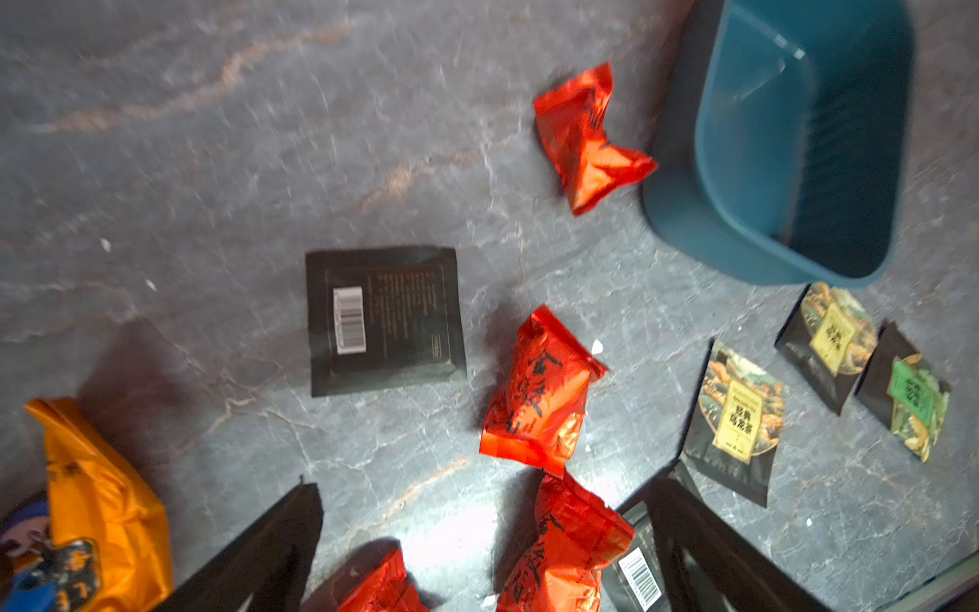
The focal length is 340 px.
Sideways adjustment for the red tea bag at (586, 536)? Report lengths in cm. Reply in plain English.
Measured sideways from the fingers, the position of the red tea bag at (586, 536) is 5.4 cm right.
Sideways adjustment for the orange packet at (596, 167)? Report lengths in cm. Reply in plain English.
Measured sideways from the fingers, the position of the orange packet at (596, 167) is 6.8 cm right.
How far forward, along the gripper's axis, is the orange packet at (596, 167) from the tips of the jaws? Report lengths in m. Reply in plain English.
For the fingertips to be even with the orange packet at (596, 167), the arm must advance 0.161 m.
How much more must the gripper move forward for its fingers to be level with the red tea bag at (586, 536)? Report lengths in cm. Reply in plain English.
For the fingertips to be even with the red tea bag at (586, 536), the arm must advance 4.8 cm.
